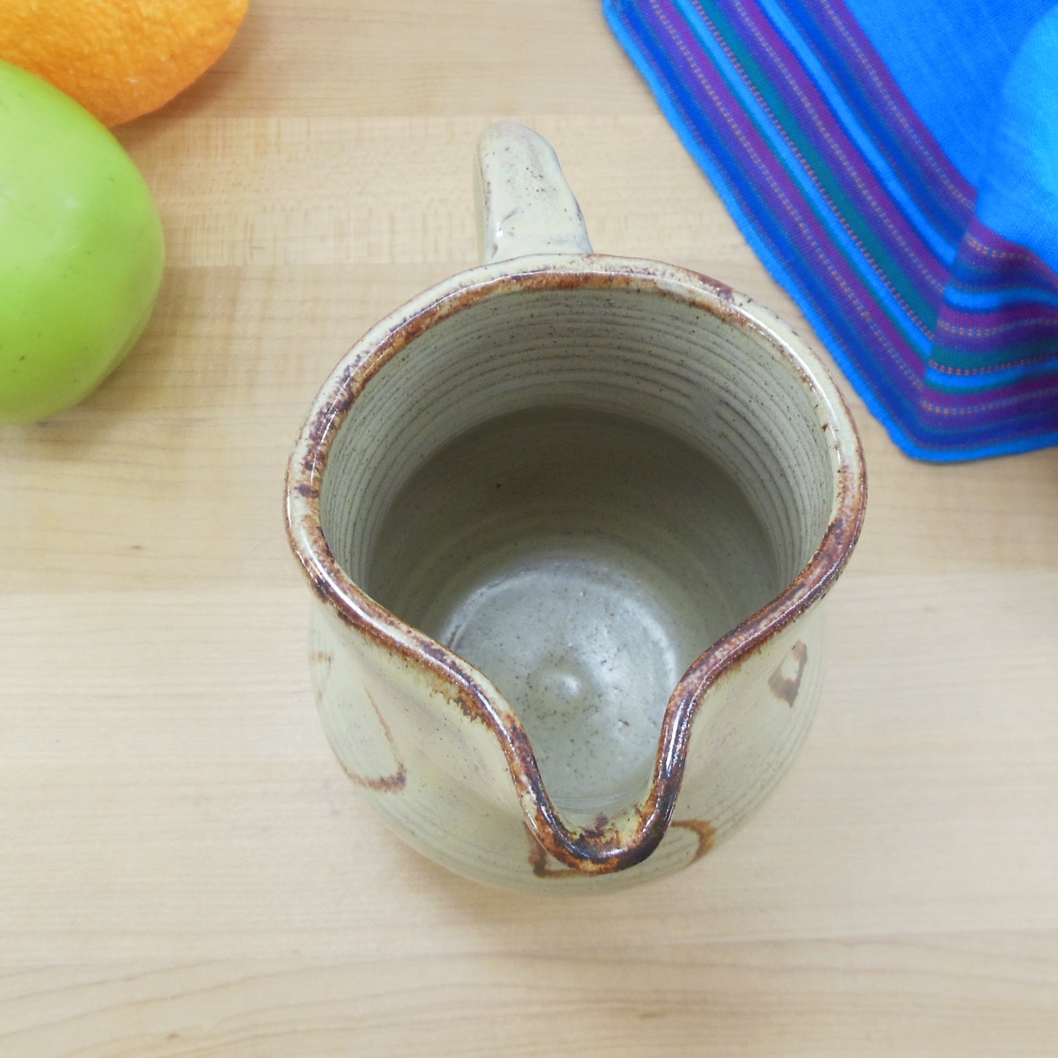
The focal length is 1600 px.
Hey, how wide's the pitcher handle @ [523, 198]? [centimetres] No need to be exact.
Approx. 2 cm
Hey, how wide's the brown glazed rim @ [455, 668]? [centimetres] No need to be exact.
Approx. 10 cm
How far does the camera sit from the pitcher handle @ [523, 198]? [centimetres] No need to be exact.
Approx. 30 cm
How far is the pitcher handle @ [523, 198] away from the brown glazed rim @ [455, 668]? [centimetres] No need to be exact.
Approx. 10 cm
